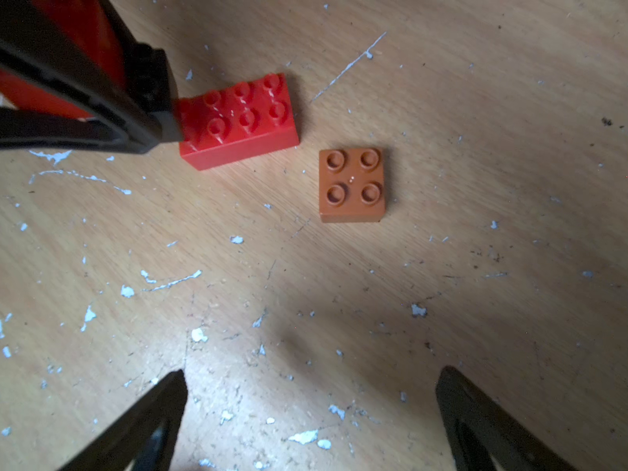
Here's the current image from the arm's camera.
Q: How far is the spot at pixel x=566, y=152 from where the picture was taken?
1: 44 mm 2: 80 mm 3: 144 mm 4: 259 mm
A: 3
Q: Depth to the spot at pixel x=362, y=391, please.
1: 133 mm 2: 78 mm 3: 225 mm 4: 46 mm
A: 1
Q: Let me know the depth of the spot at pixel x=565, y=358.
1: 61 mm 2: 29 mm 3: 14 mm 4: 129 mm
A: 4
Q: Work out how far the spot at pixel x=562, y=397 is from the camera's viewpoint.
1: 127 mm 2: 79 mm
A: 1
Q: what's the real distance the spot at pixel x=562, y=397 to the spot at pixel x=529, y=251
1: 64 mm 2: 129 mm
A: 1
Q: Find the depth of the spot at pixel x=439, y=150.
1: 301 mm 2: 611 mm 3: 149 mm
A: 3
